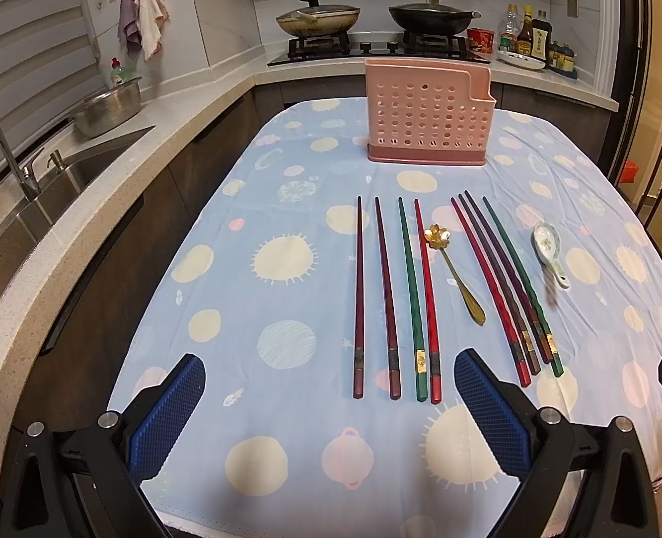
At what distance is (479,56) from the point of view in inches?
31.55

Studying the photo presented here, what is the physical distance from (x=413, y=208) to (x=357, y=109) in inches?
13.45

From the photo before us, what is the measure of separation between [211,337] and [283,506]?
15.5 cm

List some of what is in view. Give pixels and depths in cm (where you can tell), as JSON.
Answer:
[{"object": "gold flower-headed spoon", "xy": [456, 274], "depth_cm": 27.4}, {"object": "blue dotted cloth", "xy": [287, 259], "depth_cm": 30.6}, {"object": "pink perforated utensil holder", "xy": [429, 115], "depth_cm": 35.7}, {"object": "white ceramic soup spoon", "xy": [550, 252], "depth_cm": 27.6}, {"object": "sink", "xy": [43, 199]}]

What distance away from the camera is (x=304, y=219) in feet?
1.132

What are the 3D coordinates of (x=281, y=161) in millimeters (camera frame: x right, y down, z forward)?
(-77, -166, 449)

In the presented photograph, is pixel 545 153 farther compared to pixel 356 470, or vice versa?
pixel 545 153

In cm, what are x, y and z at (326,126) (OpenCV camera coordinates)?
(-0.9, -26.7, 52.9)

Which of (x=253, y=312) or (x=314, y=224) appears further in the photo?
(x=314, y=224)

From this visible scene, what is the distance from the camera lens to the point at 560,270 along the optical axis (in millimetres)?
258

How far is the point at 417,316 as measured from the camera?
0.244 m

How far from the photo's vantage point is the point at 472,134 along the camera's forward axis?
0.374 meters

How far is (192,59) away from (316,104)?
540 mm

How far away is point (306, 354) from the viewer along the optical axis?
23.5 cm

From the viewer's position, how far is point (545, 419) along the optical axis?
0.202ft

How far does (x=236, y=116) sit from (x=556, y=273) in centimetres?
81.3

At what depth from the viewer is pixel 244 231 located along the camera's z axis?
1.125 feet

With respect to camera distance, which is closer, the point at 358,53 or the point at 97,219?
the point at 97,219
